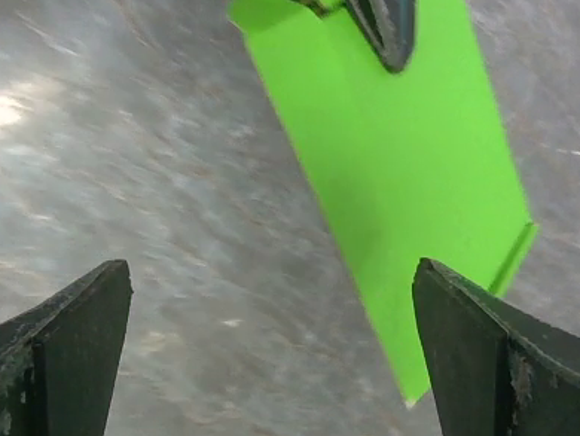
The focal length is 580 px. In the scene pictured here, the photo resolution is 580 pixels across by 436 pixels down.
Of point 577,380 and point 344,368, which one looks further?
point 344,368

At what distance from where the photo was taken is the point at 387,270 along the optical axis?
183 mm

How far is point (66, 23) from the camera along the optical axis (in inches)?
10.34

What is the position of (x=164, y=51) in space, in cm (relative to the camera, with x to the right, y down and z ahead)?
(-6.0, -8.0, 27.6)

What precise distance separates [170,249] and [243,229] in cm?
3.7

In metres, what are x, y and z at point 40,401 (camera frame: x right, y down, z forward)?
(-0.041, 0.030, 0.094)

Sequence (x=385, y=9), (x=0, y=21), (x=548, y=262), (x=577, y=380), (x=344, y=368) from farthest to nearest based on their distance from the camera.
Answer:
(x=548, y=262) > (x=344, y=368) > (x=0, y=21) > (x=385, y=9) > (x=577, y=380)

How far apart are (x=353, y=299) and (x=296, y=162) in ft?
0.254

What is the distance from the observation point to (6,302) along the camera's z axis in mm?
256

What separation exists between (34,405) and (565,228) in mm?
330

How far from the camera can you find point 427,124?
0.621 ft

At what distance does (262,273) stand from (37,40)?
0.151 m

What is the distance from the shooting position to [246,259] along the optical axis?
28.9cm

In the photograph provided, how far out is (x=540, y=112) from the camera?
0.343 m

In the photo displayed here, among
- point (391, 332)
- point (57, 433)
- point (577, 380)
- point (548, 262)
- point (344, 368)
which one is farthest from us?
point (548, 262)

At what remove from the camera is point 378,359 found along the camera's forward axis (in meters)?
0.311

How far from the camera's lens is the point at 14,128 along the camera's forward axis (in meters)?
0.256

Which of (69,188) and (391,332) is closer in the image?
(391,332)

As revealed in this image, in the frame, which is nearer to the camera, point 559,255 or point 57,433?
point 57,433

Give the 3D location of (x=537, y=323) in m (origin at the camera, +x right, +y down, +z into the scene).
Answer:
(0.043, 0.018, 0.102)

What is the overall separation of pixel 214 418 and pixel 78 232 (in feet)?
0.365

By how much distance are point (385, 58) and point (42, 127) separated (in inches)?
6.59

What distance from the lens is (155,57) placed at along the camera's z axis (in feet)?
0.902
